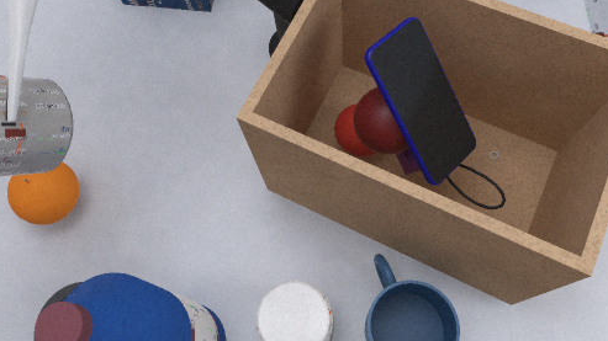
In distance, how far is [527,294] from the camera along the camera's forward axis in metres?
0.569

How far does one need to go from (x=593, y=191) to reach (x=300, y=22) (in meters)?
0.285

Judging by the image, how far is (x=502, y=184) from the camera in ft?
2.233

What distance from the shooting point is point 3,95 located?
383mm

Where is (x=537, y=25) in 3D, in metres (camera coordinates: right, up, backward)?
(0.203, 0.127, -0.501)

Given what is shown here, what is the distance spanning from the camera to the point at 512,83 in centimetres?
60.1

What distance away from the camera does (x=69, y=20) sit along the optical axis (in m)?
0.796

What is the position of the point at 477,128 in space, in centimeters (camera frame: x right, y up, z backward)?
(21.1, 5.2, -70.4)

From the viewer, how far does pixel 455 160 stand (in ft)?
1.801

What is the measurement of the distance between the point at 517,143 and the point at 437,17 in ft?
0.718

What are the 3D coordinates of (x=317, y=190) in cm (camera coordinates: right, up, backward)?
(1.3, -1.9, -58.6)

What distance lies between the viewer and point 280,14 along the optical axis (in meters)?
0.603

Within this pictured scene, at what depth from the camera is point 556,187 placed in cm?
61.3

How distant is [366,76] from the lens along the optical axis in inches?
28.94
